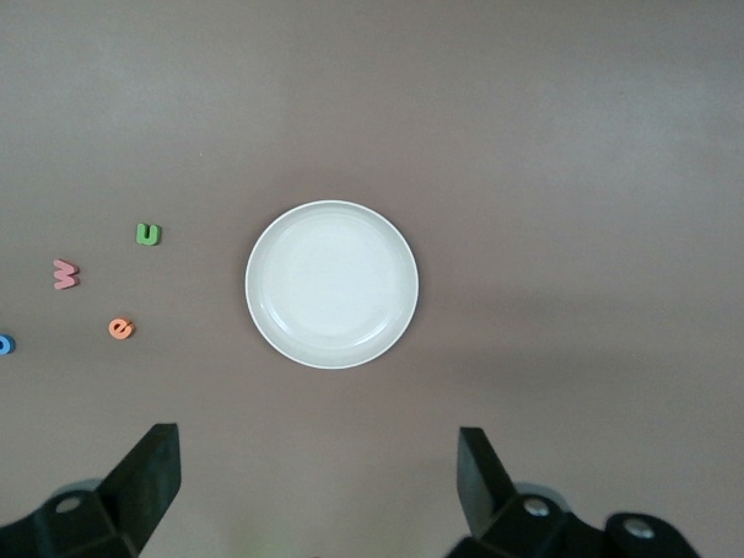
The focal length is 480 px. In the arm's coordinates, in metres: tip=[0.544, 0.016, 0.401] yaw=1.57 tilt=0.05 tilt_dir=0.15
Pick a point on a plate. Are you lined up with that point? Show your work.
Plate: at (330, 278)
Where the gripper would land: (339, 260)
Error right in the picture ≈ -0.011 m
Error up in the picture ≈ -0.021 m
Picture right, in the arm's axes = (cos(yaw), sin(yaw)) = (cos(1.57), sin(1.57)) = (0.001, 1.000)
Picture up, in the arm's axes = (-sin(yaw), cos(yaw)) = (-1.000, 0.001)
Move = error right * picture right + error up * picture up = -0.011 * (0.001, 1.000) + (-0.021) * (-1.000, 0.001) = (0.021, -0.011) m
Goal = tip + move = (0.544, 0.016) + (0.021, -0.011) = (0.565, 0.005) m
Distance to move = sqrt(0.021^2 + (-0.011)^2) = 0.024 m
Lined up (within 0.02 m)? 0.024 >= 0.02, so no
